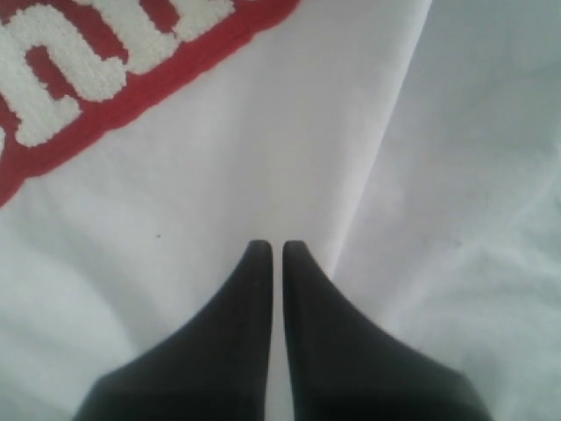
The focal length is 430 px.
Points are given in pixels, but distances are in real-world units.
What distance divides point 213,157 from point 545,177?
160 millimetres

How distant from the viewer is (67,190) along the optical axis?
17.0 centimetres

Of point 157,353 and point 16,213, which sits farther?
point 16,213

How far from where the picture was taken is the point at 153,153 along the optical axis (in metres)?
0.18

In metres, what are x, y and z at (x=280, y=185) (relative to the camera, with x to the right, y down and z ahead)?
(0.001, -0.002, 0.190)

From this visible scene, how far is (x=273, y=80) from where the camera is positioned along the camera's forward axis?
0.18 metres

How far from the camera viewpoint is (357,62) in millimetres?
187

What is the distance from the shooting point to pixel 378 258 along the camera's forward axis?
0.20 m

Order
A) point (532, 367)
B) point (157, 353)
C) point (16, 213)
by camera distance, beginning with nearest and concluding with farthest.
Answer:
point (157, 353)
point (16, 213)
point (532, 367)

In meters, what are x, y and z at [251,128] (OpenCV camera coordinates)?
(-0.012, -0.026, 0.183)

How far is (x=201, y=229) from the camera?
18.8 centimetres

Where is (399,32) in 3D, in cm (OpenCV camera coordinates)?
(5.2, -6.8, 18.8)

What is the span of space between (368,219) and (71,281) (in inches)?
5.19

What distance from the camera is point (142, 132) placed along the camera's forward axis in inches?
6.82

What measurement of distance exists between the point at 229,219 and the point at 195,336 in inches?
4.61

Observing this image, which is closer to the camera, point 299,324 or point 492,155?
point 299,324

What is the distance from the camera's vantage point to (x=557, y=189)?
0.21 m

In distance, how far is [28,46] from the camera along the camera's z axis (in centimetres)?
15.9

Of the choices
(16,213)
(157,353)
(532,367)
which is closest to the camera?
(157,353)

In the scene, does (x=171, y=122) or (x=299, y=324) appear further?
(x=171, y=122)

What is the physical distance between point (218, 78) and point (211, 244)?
0.232 ft

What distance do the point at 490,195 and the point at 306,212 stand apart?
9.0cm

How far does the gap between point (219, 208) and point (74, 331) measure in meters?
0.08
